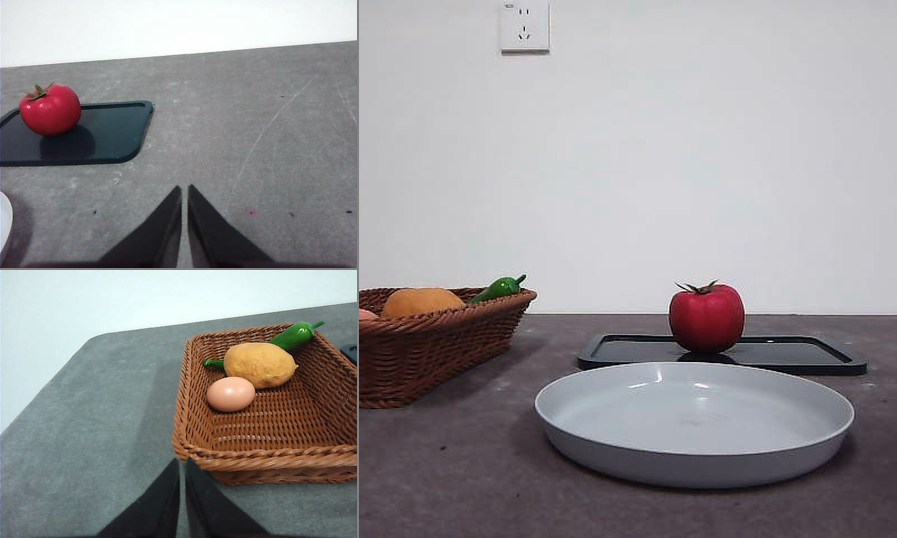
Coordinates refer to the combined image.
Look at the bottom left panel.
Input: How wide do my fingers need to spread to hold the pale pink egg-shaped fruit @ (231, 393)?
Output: The pale pink egg-shaped fruit @ (231, 393): about 6.0 cm.
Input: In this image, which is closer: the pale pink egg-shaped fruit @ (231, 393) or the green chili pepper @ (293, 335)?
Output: The pale pink egg-shaped fruit is nearer the lens.
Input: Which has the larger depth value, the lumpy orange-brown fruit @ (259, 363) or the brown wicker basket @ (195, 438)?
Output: Farther: the lumpy orange-brown fruit
